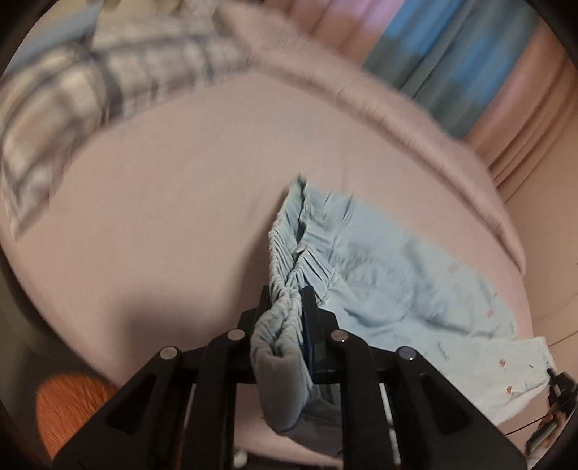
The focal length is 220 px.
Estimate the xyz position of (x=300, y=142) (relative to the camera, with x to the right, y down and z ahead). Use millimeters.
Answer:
(17, -150, 335)

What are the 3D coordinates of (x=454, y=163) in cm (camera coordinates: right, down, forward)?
(55.3, -24.1, 56.2)

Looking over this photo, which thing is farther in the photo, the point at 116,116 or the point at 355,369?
the point at 116,116

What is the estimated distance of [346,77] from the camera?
633mm

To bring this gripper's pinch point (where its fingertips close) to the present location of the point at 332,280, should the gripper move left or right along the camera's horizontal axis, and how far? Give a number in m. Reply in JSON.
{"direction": "right", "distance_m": 0.034}

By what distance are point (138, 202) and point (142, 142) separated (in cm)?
10.3

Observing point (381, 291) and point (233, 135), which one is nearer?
point (381, 291)

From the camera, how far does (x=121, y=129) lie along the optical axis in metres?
0.21

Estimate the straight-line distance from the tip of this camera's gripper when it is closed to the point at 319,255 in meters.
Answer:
0.06

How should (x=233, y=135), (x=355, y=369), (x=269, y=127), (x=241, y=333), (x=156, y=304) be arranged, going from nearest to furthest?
(x=355, y=369) < (x=241, y=333) < (x=156, y=304) < (x=233, y=135) < (x=269, y=127)

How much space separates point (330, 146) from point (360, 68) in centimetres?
107.5

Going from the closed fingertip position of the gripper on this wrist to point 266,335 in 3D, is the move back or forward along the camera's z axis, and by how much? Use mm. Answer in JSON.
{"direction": "back", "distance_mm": 53}

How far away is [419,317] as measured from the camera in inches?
8.12

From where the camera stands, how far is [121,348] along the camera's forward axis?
0.10 meters

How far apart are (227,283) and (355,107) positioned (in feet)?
2.01

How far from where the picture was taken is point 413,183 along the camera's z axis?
1.438ft

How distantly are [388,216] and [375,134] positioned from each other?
1.121 ft

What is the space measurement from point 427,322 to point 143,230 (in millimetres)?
311

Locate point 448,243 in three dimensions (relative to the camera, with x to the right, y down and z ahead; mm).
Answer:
(310, 15, 355)

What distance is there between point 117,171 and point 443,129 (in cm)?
153.2

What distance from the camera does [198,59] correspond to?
30.9 cm

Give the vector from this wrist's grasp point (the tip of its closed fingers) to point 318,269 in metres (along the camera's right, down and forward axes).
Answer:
(0.022, -0.010, 0.038)

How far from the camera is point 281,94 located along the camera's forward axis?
0.46 m

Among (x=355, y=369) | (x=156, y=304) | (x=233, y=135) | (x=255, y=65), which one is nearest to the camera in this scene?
(x=355, y=369)

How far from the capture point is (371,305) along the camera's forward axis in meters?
0.17

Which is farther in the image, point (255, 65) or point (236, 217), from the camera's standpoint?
point (255, 65)

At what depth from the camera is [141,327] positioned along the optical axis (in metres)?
0.12
